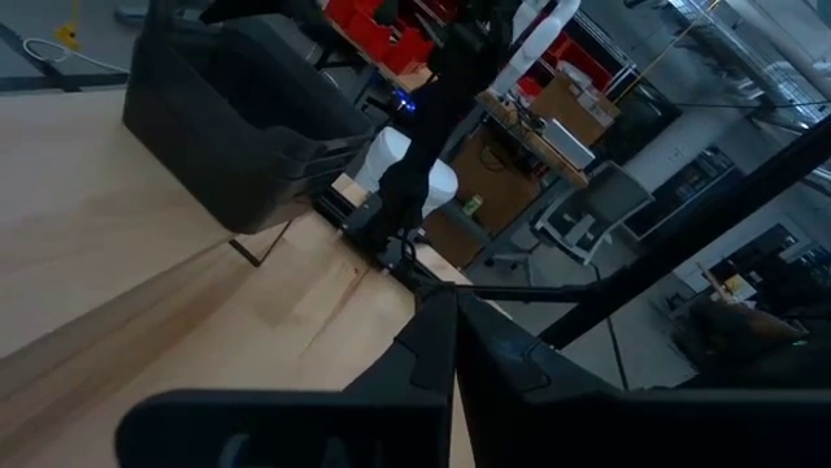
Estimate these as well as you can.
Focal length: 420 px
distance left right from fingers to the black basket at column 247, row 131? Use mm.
The lateral offset of the black basket at column 247, row 131 from the gripper fingertips is 154 millimeters left.
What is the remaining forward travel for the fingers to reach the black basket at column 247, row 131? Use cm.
To be level with the black basket at column 247, row 131, the gripper must still advance 26.3 centimeters.
